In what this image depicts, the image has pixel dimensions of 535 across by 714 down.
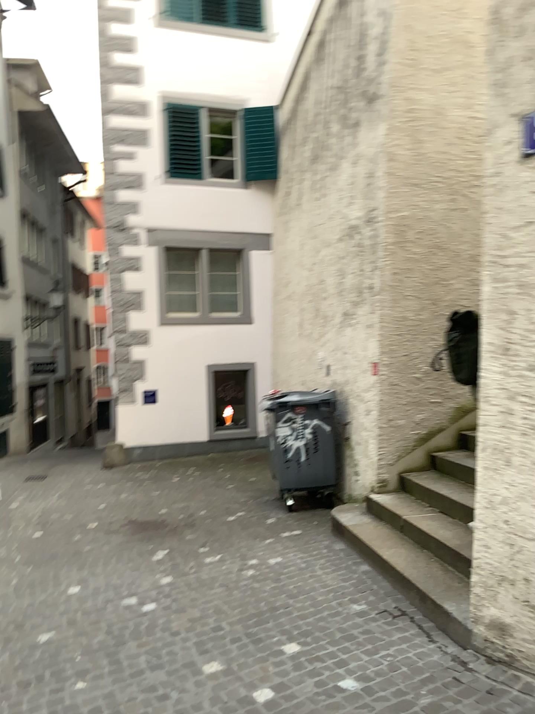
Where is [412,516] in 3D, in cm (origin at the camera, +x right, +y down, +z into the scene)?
(119, 133, 489)

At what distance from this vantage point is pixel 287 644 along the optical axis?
3.48m

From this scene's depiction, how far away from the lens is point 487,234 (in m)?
3.14

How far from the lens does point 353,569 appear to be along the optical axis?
4.58m

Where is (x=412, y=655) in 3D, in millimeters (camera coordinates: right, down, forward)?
(782, 1634, 3223)

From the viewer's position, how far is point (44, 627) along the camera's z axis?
4047 millimetres

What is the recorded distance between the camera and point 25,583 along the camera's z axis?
194 inches

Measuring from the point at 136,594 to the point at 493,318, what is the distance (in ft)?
10.7

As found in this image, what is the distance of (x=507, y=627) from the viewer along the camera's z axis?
9.76ft

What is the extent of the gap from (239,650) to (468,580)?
4.90 ft

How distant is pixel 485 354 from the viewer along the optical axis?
3143 mm

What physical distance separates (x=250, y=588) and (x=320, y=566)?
63cm

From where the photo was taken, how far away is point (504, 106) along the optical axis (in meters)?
3.11

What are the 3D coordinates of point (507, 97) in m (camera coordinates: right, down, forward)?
(1.25, -1.35, 3.10)

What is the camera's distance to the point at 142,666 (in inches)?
134
